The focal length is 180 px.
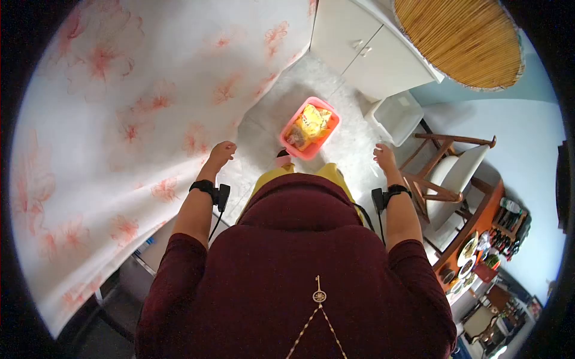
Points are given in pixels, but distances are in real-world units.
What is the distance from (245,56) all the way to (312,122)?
658 mm

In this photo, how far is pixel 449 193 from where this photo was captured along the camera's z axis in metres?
0.655

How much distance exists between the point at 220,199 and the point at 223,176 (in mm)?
912

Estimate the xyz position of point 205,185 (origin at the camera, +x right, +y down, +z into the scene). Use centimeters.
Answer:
(-21.7, -0.4, 43.3)

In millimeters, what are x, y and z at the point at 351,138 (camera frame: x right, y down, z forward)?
(452, -357, 1276)

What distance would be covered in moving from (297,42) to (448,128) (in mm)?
1167

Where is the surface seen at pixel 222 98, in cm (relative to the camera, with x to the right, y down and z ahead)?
(-26.7, -34.8, 62.7)

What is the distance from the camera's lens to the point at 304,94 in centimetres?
117.1

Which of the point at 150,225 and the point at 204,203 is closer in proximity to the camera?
the point at 204,203

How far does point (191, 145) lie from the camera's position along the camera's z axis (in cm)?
68.6

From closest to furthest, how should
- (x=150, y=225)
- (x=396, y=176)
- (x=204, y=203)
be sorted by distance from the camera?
(x=204, y=203)
(x=396, y=176)
(x=150, y=225)

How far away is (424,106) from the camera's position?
3.008 feet

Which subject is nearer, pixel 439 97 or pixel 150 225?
pixel 150 225

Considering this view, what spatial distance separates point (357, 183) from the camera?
1.321 m

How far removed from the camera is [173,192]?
0.763m

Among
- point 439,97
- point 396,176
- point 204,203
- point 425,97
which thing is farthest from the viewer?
point 425,97

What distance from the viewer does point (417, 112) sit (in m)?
0.999

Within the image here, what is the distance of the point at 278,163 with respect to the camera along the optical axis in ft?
4.348

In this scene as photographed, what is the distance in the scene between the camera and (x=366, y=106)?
3.834ft

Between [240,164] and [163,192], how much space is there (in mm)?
650

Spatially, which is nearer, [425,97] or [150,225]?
[150,225]

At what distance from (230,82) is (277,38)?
0.946 ft

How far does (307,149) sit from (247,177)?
0.495 m
